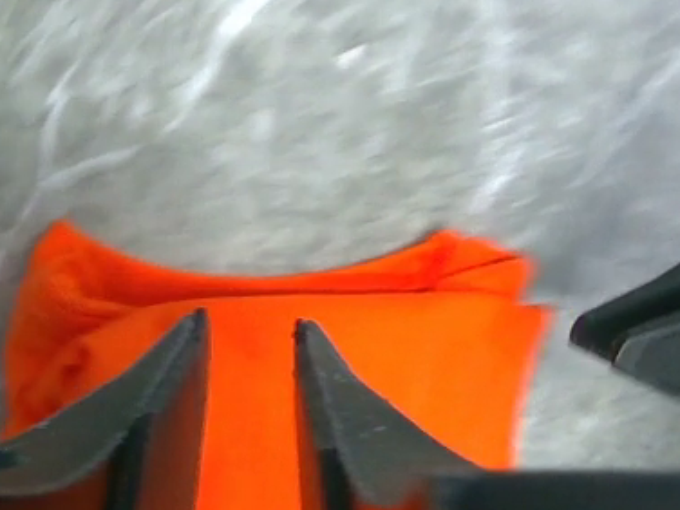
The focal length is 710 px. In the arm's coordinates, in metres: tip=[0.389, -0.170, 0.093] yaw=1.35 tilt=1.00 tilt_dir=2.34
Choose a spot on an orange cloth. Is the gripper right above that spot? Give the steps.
Orange cloth: at (427, 321)
Spot straight below the gripper: (101, 291)
Gap right in the picture ≈ 0.138 m
Gap up in the picture ≈ -0.024 m
Picture right, in the arm's axes = (cos(yaw), sin(yaw)) = (cos(1.35), sin(1.35)) = (0.219, 0.976)
Picture up, in the arm's axes = (-sin(yaw), cos(yaw)) = (-0.976, 0.219)
Move = gap right · picture right + gap up · picture up = 0.138 · (0.219, 0.976) + (-0.024) · (-0.976, 0.219) = (0.054, 0.129) m
Target = tip + move = (0.389, -0.170) + (0.054, 0.129) = (0.443, -0.041) m
Distance to move = √(0.054² + 0.129²) = 0.140 m
Lined up (within 0.02 m)? 0.140 ≥ 0.02, so no
